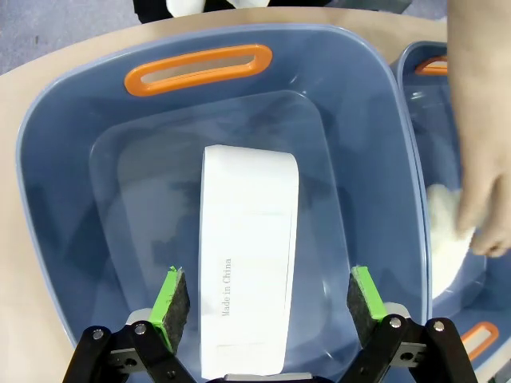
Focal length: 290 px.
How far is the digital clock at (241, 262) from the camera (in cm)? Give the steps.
Real size ≈ 4.8 cm
Edge pixels: (198, 261), (293, 265)
Apparent size = √((293 - 198)² + (265 - 261)²) = 95 px
Distance from the camera = focal length × real size / apparent size = 290 × 4.8 / 95 = 14.7 cm
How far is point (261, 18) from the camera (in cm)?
21.8
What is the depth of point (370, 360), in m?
0.075
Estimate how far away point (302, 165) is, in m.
0.220
